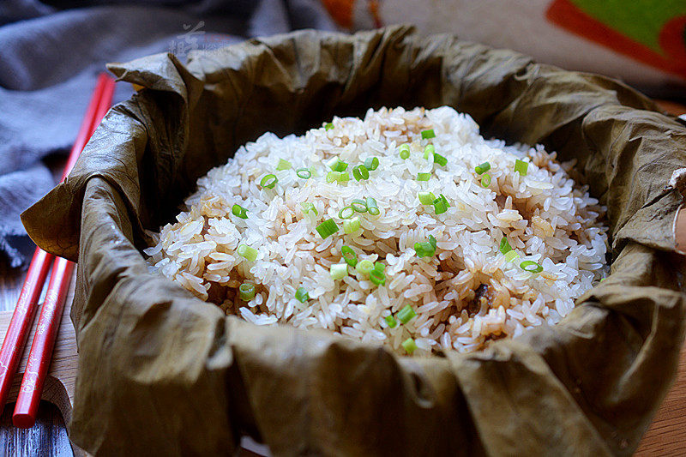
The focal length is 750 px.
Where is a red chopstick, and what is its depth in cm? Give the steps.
Position in the image: (55, 282)
Opposite edges: (21, 426), (104, 74)
Apparent size = √((104 - 21)² + (426 - 74)²) = 362 px
Real size ≈ 14.0 cm
Distance from the camera = focal length × real size / apparent size = 750 × 14.0 / 362 = 29.0 cm
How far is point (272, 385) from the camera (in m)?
0.214
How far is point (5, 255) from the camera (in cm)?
33.2
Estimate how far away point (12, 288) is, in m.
0.322
